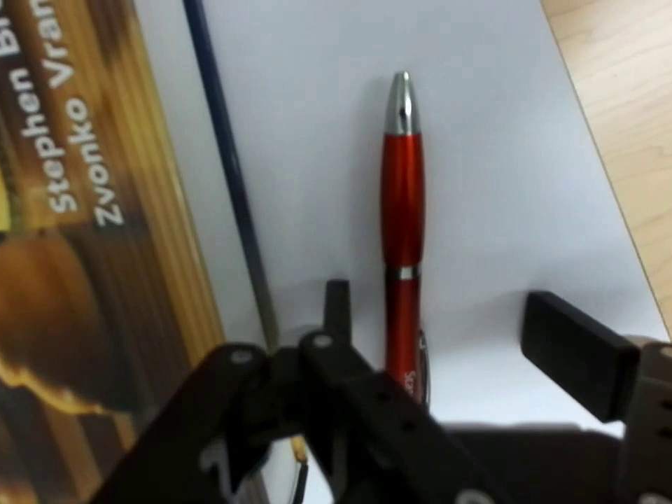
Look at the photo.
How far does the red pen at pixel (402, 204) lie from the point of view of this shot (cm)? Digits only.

14.4

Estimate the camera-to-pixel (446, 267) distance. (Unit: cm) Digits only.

16.0

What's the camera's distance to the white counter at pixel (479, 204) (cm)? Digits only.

15.1

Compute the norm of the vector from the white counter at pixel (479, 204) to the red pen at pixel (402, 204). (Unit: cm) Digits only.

2.4

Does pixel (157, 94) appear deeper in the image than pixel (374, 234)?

no

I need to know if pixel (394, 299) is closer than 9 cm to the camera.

no

